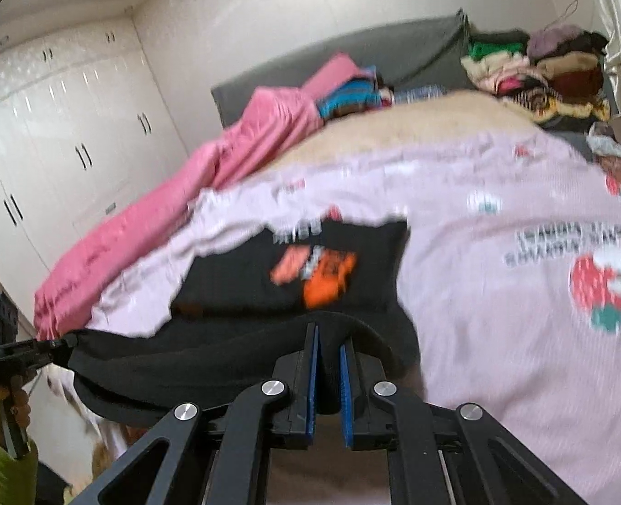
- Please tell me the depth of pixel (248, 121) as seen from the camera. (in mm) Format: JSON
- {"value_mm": 1467}
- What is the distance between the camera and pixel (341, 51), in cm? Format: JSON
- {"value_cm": 168.6}
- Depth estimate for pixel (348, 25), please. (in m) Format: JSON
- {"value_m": 1.661}
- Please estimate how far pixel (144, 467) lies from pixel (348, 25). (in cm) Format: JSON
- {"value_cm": 248.1}
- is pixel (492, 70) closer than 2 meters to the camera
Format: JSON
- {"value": true}
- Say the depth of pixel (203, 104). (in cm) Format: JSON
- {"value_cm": 243.8}
